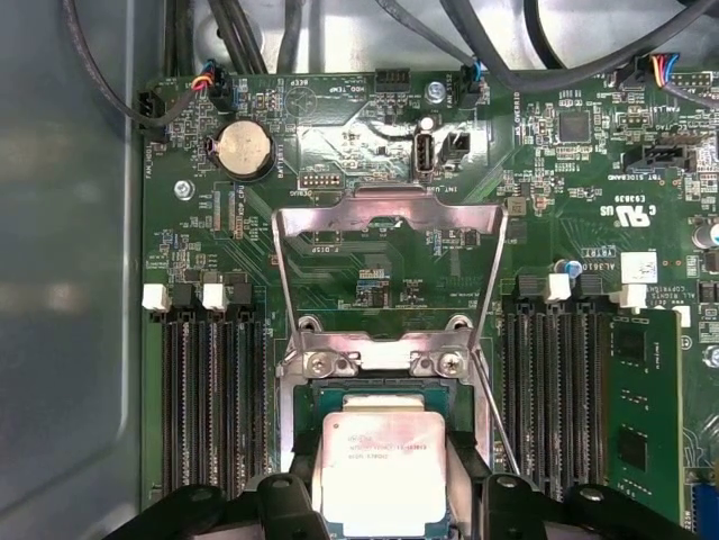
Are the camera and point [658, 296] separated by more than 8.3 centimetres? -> yes
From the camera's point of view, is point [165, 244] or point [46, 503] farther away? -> Point [165, 244] sits farther back.
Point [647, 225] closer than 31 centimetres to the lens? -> yes
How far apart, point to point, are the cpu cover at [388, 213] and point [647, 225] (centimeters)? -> The distance is about 9.6 centimetres.
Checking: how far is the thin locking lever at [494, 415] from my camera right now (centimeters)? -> The camera is 16.0 centimetres from the thin locking lever at [494, 415].
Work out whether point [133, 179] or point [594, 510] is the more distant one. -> Point [133, 179] lies farther out.
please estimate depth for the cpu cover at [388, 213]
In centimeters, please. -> About 16.1 centimetres.
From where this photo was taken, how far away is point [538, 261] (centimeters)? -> 16.4 centimetres or so.
